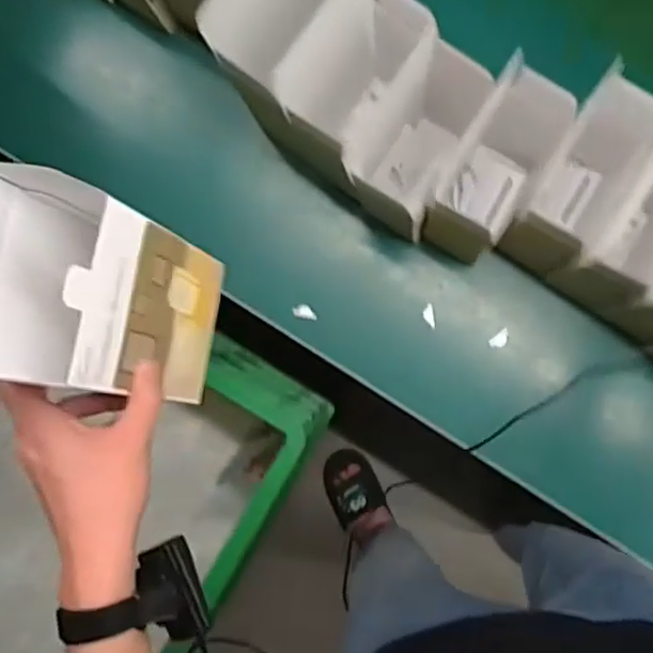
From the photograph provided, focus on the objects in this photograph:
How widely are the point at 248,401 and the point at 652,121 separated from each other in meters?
0.465

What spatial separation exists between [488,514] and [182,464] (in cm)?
63.2

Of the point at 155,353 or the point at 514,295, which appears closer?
the point at 155,353

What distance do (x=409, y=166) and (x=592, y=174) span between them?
19.1 cm

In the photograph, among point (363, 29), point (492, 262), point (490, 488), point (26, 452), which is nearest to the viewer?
point (26, 452)

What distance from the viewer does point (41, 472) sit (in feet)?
1.472

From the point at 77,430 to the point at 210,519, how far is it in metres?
0.529

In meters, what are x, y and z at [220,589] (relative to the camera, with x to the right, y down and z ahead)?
(-0.104, 0.260, 0.652)

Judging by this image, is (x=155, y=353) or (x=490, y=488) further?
(x=490, y=488)

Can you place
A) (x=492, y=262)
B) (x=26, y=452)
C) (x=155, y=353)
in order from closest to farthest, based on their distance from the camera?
1. (x=26, y=452)
2. (x=155, y=353)
3. (x=492, y=262)

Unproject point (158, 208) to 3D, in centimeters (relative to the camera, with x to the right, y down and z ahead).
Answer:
(-20.3, -14.1, 87.8)

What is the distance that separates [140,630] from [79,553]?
2.50 inches

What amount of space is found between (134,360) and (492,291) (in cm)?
39.3

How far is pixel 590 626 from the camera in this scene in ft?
1.644

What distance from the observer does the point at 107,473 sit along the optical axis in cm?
45.7

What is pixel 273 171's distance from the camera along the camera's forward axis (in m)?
0.778

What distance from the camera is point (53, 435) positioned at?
1.482 feet

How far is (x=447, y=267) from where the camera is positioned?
0.713m

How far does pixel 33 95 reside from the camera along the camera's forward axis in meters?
0.820

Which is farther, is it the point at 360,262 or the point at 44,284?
the point at 360,262

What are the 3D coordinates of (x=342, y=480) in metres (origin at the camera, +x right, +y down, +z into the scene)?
(0.036, 0.331, 1.419)

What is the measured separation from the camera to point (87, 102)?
83.1 centimetres

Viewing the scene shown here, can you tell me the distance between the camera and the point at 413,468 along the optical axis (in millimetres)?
1318
